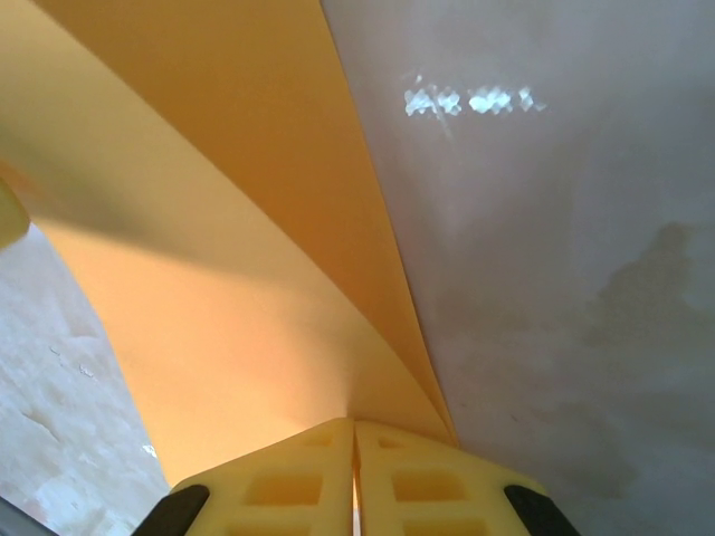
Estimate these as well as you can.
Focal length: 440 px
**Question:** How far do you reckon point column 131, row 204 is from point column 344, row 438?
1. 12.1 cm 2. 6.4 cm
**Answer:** 2. 6.4 cm

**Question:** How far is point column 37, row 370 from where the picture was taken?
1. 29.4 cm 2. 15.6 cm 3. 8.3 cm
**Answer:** 2. 15.6 cm

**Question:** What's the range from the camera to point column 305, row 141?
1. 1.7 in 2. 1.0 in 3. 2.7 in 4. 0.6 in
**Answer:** 3. 2.7 in

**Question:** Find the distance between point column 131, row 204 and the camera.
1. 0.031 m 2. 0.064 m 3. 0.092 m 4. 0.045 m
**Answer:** 3. 0.092 m

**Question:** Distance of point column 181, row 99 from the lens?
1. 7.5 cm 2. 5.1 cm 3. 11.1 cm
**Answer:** 1. 7.5 cm

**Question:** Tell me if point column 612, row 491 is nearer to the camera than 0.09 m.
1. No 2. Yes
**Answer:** 2. Yes

